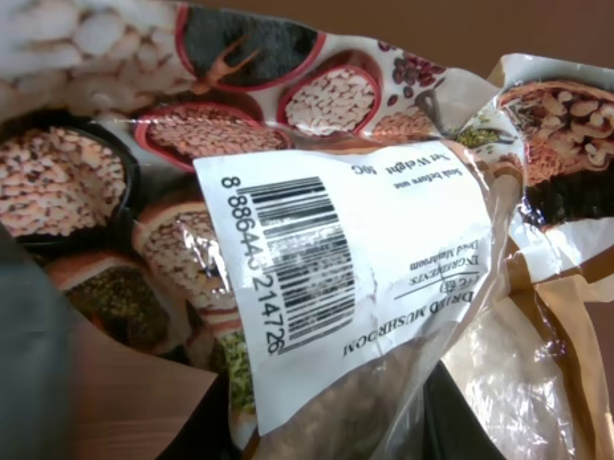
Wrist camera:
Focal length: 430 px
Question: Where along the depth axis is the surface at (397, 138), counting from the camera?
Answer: 113 millimetres

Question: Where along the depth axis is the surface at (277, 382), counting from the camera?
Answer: 81 millimetres

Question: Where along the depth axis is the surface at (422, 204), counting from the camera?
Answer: 98 millimetres

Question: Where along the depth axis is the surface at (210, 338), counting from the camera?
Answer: 84 millimetres

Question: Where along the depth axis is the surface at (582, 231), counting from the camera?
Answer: 120 millimetres

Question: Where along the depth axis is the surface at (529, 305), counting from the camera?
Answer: 124 millimetres

